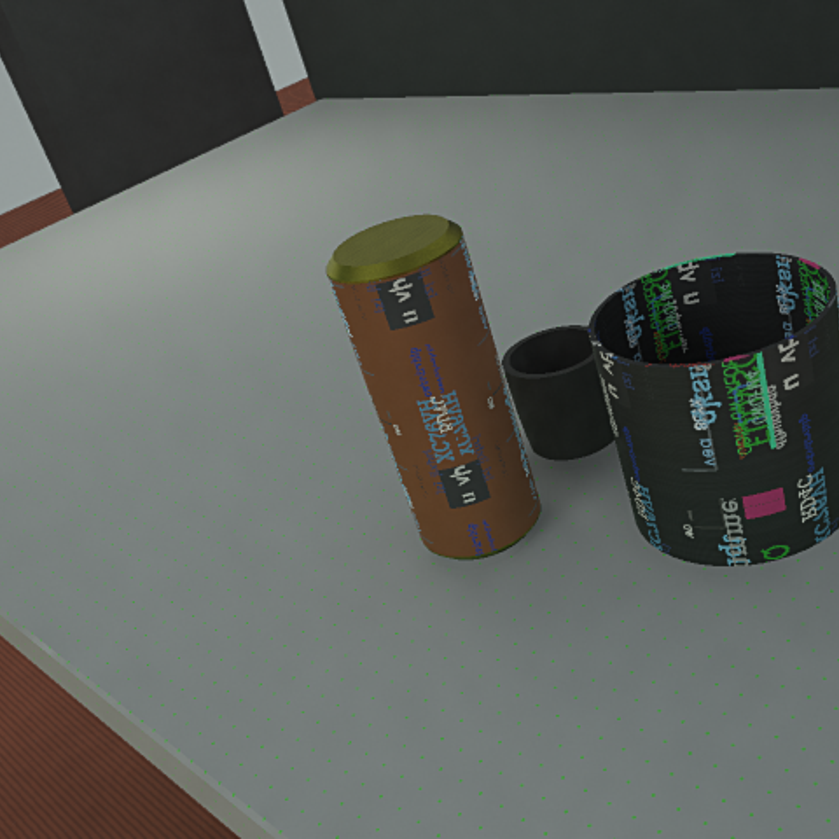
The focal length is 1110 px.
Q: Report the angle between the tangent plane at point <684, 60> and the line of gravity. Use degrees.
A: around 0 degrees
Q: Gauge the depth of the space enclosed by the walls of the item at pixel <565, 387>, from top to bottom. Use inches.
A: around 1.7 inches
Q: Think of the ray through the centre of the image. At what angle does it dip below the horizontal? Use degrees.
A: around 27 degrees
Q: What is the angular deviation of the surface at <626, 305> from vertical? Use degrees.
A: around 0 degrees
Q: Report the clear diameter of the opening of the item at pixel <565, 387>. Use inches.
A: around 1.6 inches
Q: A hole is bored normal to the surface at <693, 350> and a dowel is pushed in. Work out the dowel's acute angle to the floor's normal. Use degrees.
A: around 90 degrees
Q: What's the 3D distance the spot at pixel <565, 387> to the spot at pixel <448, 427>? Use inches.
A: around 3.1 inches
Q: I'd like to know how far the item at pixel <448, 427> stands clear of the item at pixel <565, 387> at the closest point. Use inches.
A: around 0.9 inches
